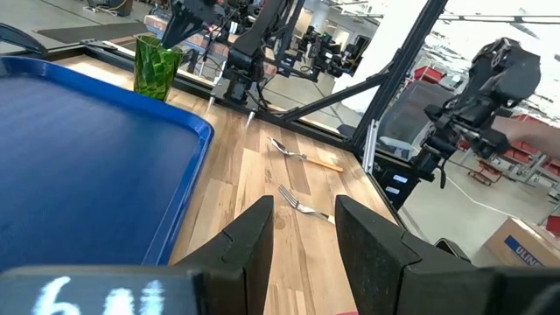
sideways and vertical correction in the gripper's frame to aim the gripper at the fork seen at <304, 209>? right by 2.4 centimeters / down by 17.3 centimeters
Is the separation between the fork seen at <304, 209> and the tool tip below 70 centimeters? yep
